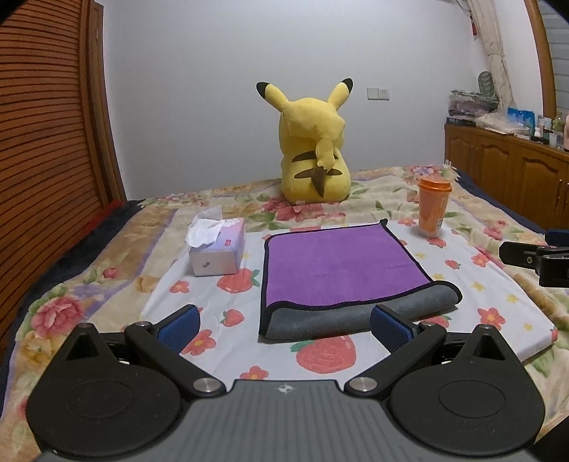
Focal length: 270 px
> How much distance separates the camera from the purple towel at (x=331, y=270), in cm? Just the number.
48.7
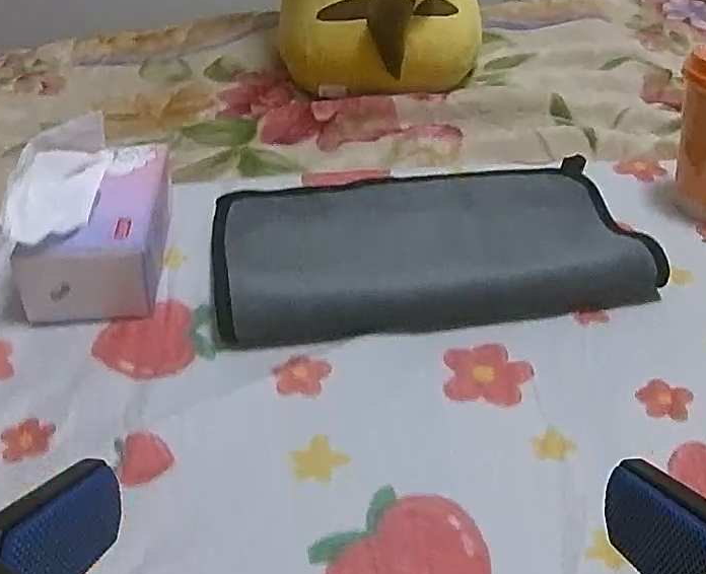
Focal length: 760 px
> How much distance separates the camera from the white flowered cloth at (x=413, y=453), in cm? Just the number.
39.5
